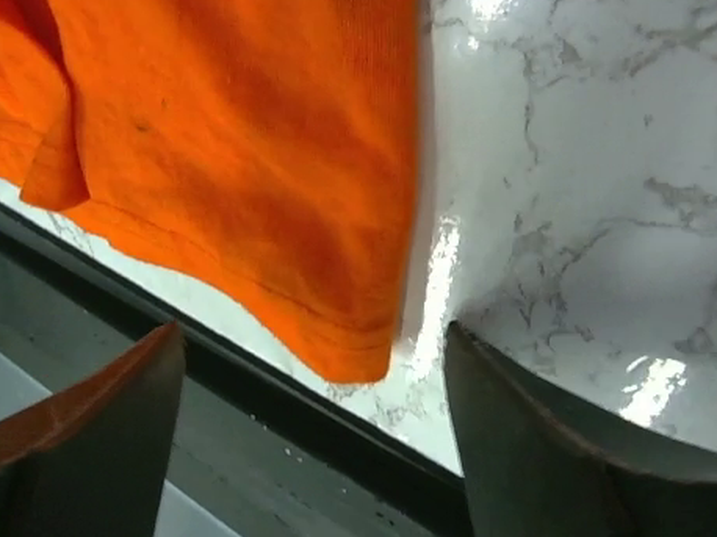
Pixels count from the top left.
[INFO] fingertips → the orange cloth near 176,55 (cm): 7
